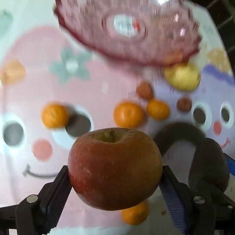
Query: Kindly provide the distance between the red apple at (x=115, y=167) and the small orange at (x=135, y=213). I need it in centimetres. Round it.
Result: 18 centimeters
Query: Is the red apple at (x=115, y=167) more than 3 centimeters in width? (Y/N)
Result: Y
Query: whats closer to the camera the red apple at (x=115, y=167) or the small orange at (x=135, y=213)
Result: the red apple
